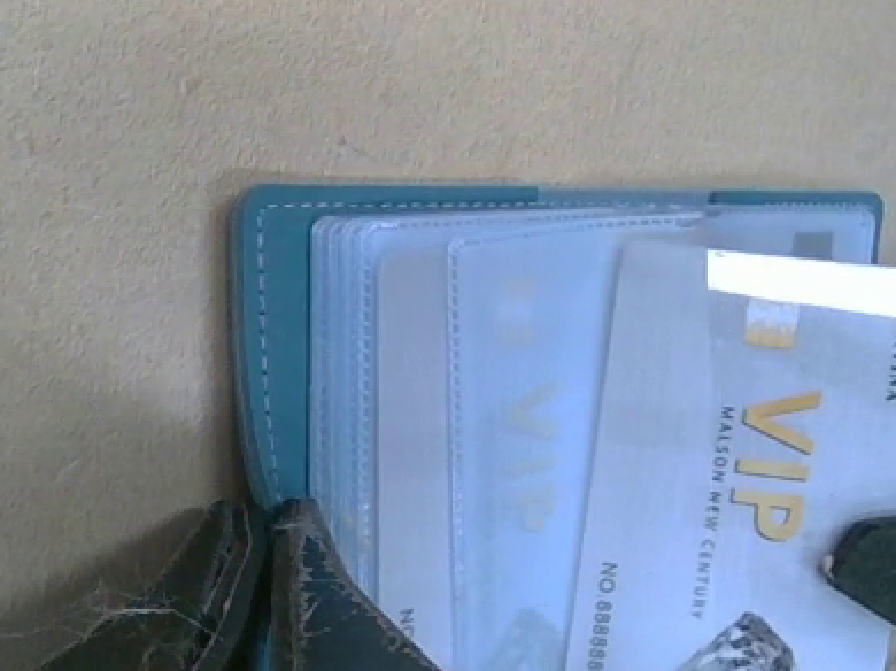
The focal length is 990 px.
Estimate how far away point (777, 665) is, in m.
0.182
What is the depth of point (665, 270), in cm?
17.2
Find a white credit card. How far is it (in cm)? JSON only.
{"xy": [775, 350], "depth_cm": 17.0}
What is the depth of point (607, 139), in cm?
18.0
